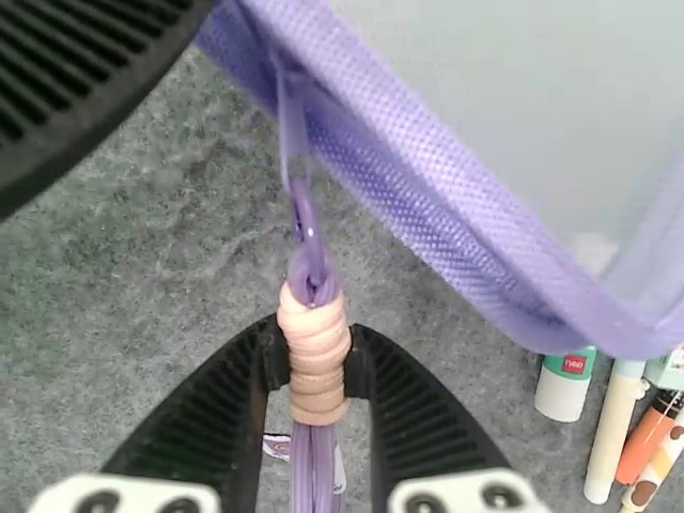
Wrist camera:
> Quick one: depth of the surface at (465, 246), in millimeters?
109 mm
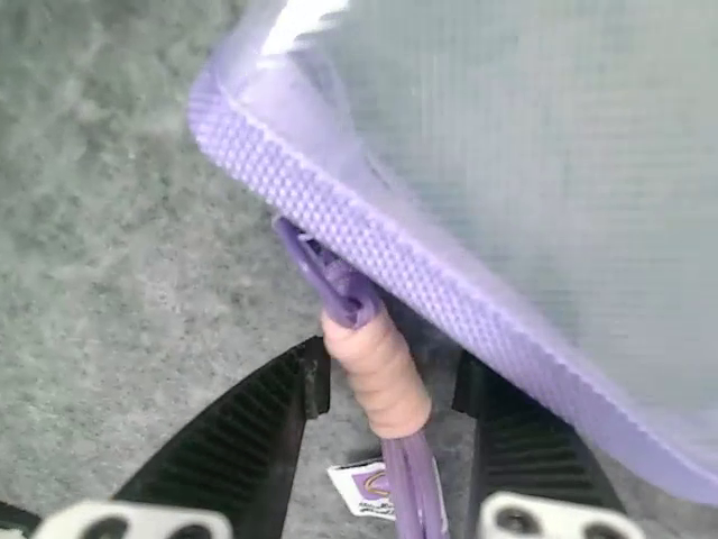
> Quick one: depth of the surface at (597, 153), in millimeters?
93 mm
